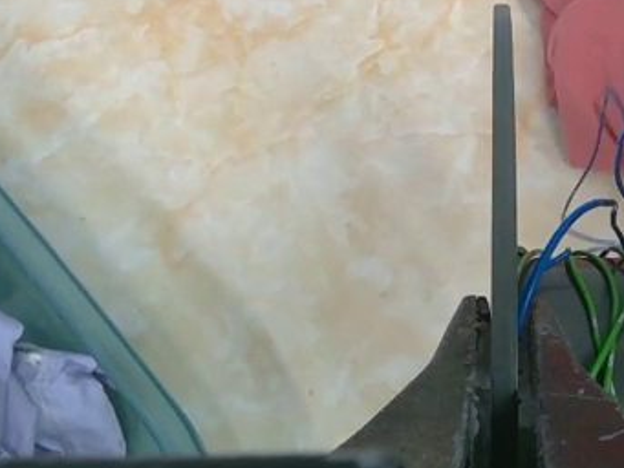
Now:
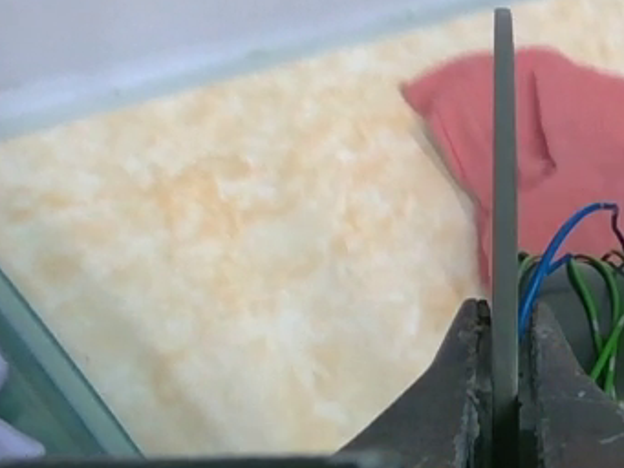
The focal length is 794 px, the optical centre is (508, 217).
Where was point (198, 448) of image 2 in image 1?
[216, 318]
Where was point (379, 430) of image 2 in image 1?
on the gripper
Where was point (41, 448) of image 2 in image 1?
[21, 330]
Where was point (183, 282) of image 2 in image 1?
[187, 123]
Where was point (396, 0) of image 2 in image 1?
out of view
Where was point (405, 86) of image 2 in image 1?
out of view
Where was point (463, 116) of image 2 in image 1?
out of view
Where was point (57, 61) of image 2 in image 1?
out of view
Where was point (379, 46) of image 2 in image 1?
out of view
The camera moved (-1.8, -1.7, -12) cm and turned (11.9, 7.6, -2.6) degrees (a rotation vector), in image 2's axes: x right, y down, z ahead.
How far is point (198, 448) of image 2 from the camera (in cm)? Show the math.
Same point in image 1: (216, 318)
Lens distortion: small
Corrected for the turn = (216, 318) rotated by (-11.9, -7.6, 2.6) degrees = (62, 487)
Disparity in x = 62 - 198 = -136 px
Pixels from centre = 62 - 508 = -446 px
Depth = (focal length × move right - pixels from centre × move ahead) / disparity = (794 × (-1.8) - (-446) × (-12)) / (-136) = (-1429.2 - 5352) / (-136) = -6781.2 / (-136) = 49.9 cm
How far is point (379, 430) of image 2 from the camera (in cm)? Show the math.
Same point in image 1: it moves with the camera, so can't triangulate
Depth by eye ≈ 8.7 cm
